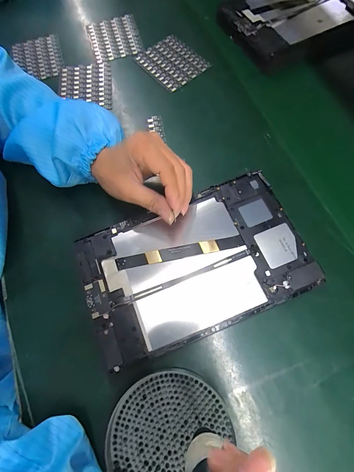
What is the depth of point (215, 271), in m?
0.276
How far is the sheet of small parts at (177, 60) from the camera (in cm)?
41.3
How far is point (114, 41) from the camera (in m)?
0.434
